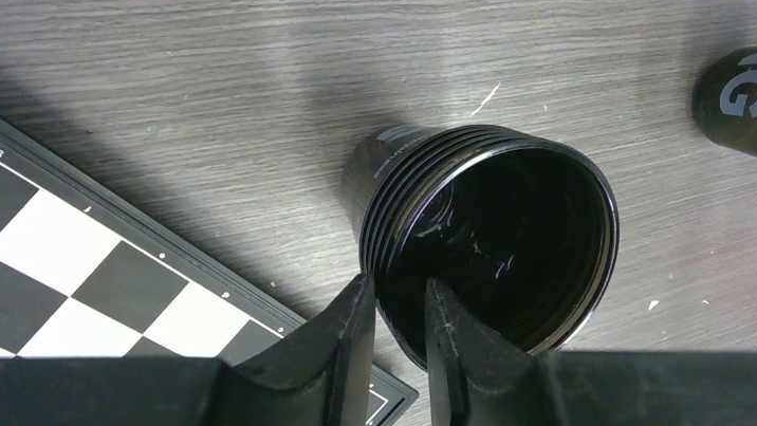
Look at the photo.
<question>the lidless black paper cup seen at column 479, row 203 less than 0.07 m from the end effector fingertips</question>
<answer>No.</answer>
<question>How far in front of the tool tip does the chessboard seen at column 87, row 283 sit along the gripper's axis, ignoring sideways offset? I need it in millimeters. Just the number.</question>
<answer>28</answer>
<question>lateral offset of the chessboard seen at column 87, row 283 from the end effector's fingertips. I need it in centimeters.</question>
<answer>left by 14.0</answer>
